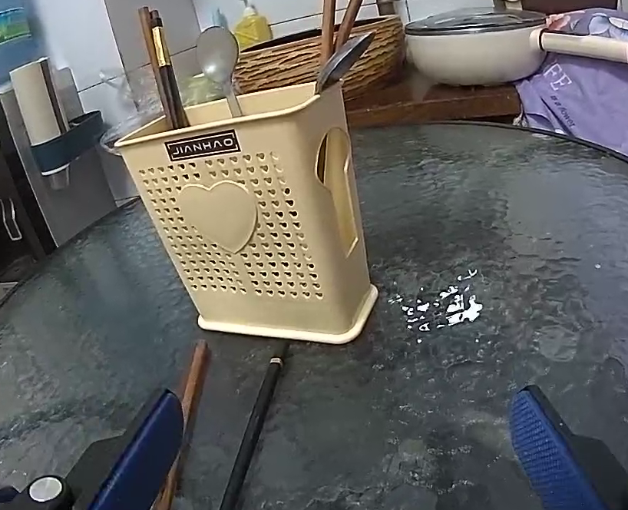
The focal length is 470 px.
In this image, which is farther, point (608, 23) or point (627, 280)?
point (608, 23)

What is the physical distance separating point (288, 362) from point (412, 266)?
0.421 feet

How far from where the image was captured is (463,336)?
0.936ft

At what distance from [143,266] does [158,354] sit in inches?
6.71

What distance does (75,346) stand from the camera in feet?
1.27

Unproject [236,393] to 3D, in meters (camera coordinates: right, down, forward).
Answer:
(-0.051, 0.088, 0.292)

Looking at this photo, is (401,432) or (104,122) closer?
(401,432)

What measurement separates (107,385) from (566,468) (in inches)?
12.99

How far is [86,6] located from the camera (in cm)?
88.3

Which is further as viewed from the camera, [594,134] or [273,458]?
[594,134]

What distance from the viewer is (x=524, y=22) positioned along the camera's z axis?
0.71 m

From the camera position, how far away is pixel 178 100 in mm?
329

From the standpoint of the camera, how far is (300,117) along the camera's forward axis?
0.23 meters

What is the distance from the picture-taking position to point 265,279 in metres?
0.30

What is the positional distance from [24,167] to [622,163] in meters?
1.04

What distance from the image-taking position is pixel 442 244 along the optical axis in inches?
15.16

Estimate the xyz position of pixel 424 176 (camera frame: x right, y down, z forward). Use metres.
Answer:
(0.124, -0.089, 0.517)

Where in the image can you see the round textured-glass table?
(576, 304)
